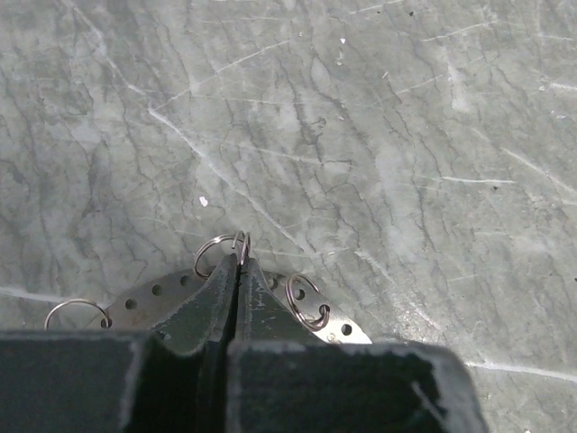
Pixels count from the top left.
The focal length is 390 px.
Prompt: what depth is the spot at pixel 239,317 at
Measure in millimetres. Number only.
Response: 89

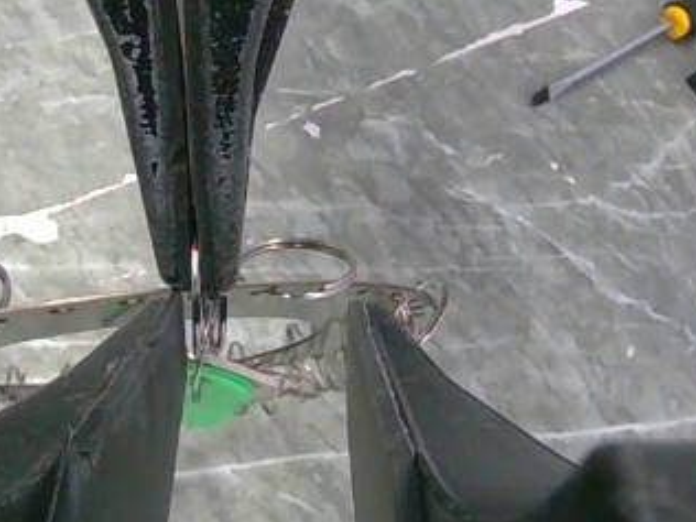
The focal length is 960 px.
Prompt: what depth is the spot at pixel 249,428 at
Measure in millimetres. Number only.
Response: 378

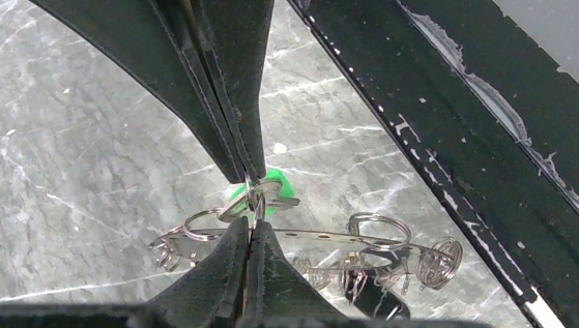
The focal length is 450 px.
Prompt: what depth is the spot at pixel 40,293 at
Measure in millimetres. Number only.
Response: 352

